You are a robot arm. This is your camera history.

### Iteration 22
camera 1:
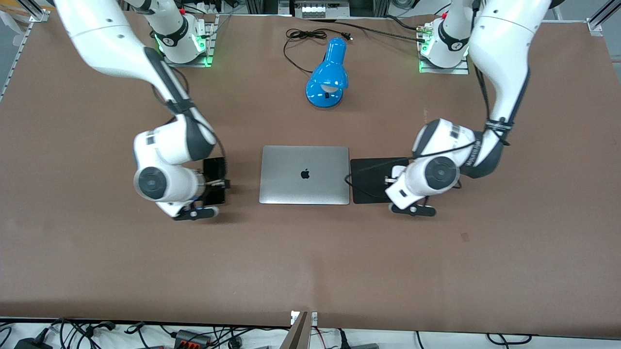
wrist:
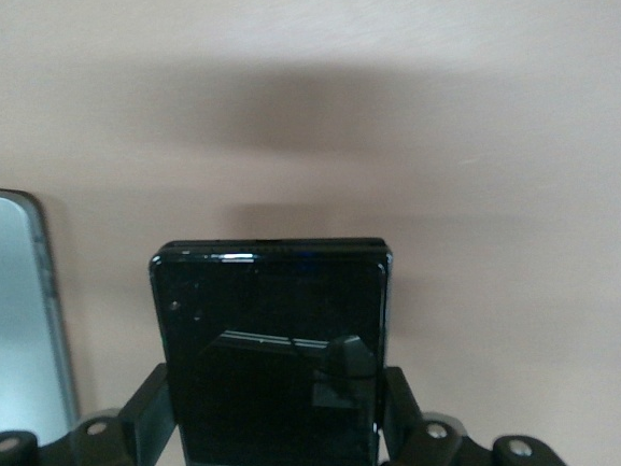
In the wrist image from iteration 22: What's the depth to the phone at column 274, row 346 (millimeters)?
Approximately 131 mm.
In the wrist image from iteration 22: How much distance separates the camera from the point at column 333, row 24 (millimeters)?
Approximately 157 mm.

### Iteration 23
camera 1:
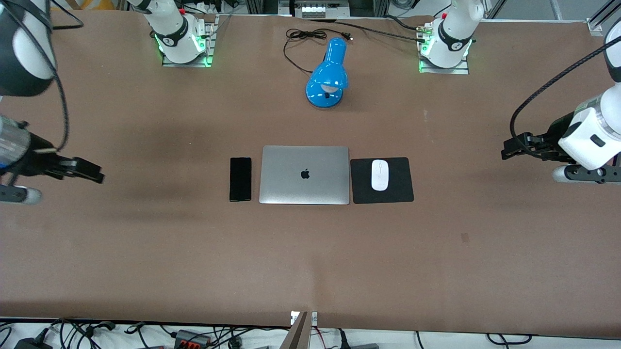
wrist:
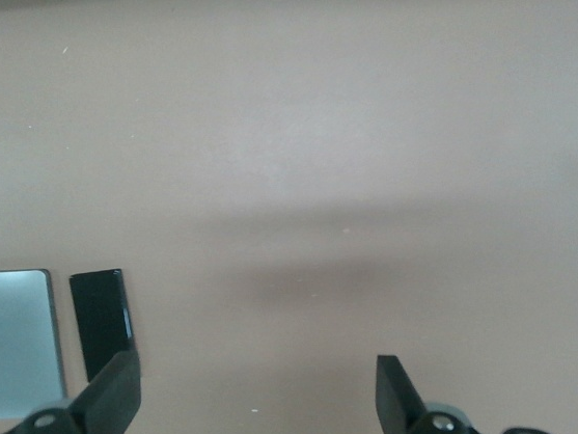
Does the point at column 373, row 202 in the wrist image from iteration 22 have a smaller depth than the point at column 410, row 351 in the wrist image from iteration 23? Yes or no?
Yes.
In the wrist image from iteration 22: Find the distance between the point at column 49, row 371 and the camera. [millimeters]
Approximately 221 mm.
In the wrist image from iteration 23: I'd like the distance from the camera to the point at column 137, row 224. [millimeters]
Approximately 534 mm.
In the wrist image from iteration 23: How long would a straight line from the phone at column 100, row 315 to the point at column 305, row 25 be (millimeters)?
Approximately 466 mm.
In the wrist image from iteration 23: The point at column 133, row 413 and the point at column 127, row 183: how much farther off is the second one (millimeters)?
Approximately 385 mm.
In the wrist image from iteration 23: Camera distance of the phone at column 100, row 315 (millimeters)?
Approximately 542 mm.
